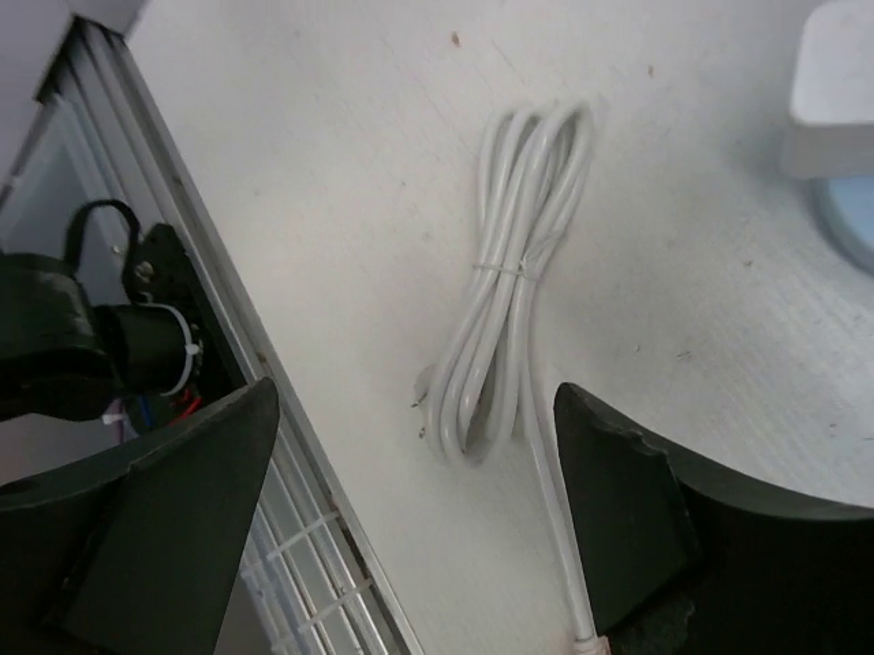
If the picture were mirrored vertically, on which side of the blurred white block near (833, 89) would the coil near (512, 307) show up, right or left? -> left
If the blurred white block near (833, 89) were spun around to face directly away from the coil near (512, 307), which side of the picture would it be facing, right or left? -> right
